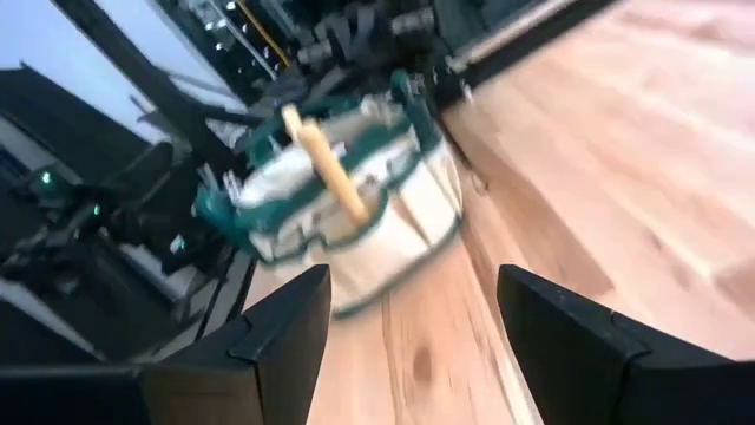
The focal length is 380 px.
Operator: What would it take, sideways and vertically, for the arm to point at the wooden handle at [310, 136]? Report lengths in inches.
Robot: 2.7 inches left, then 0.3 inches up
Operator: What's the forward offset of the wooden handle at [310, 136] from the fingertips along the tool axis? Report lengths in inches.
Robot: 7.9 inches
